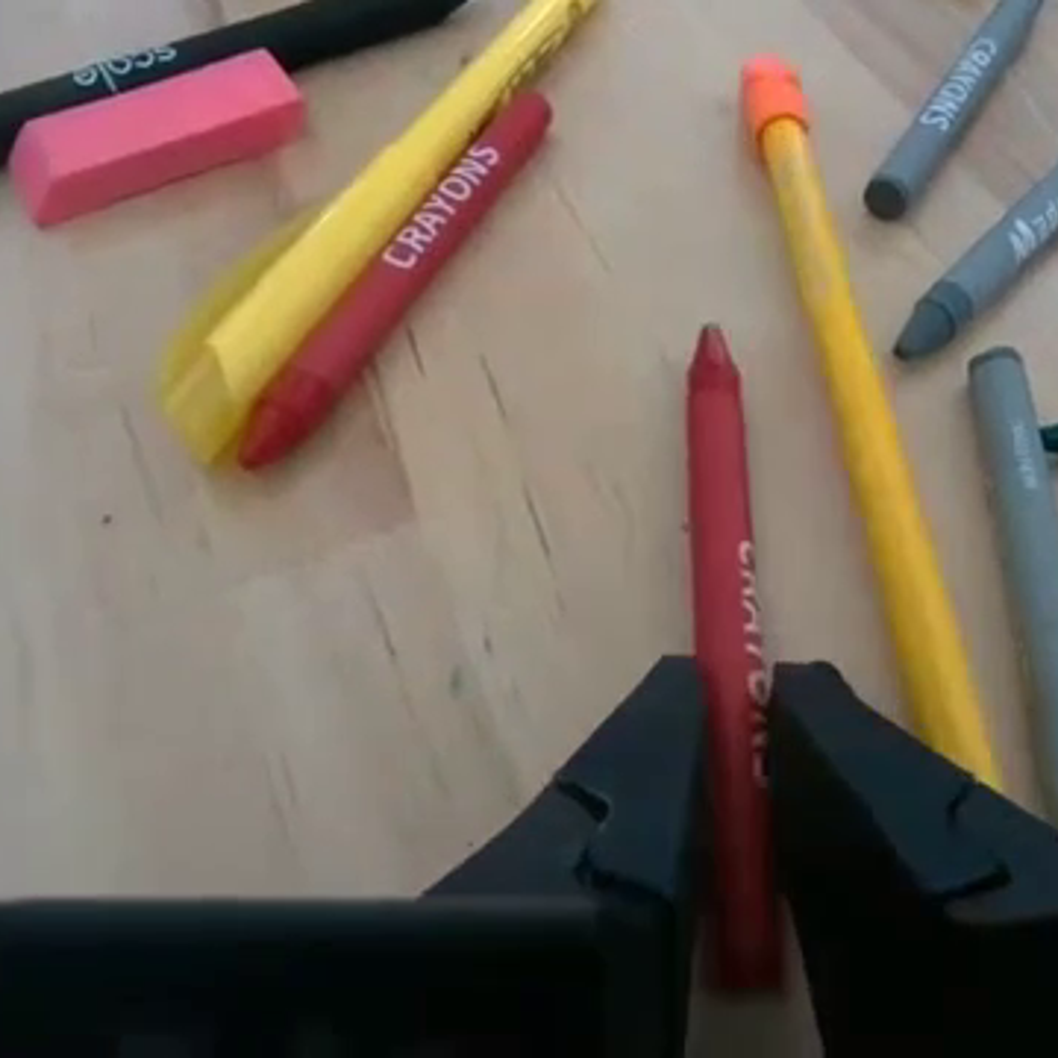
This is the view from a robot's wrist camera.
farther item, the red crayon located at [727, 592] vs the pink eraser located at [157, 133]: The pink eraser
true distance the pink eraser located at [157, 133] to the yellow pencil located at [865, 442]: 5.1 inches
longest extent of the pink eraser located at [157, 133]: 1.9 inches
